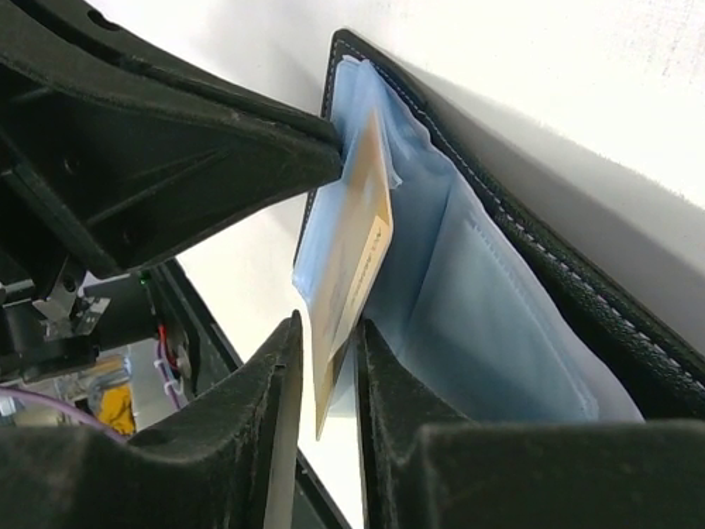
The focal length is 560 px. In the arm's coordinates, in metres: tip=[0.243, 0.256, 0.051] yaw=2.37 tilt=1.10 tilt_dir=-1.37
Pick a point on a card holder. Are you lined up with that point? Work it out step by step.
Card holder: at (667, 380)
Where the gripper would land, going straight down: (328, 330)
Offset right in the image ≈ 0.074 m
Offset up in the image ≈ 0.013 m (measured in the arm's xy plane; from this camera angle, the point appears below the landing spot)
Image right, in the arm's axes = (cos(yaw), sin(yaw)) = (cos(2.37), sin(2.37)) = (-0.717, 0.697)
Image up, in the arm's axes = (-sin(yaw), cos(yaw)) = (-0.697, -0.717)
Move = offset right × image right + offset up × image up = 0.074 × (-0.717, 0.697) + 0.013 × (-0.697, -0.717) = (-0.062, 0.042) m
Goal = tip + move = (0.243, 0.256) + (-0.062, 0.042) = (0.181, 0.298) m
Length of the move = √((-0.062)² + 0.042²) = 0.075 m
Lined up (within 0.02 m)? 0.075 ≥ 0.02, so no
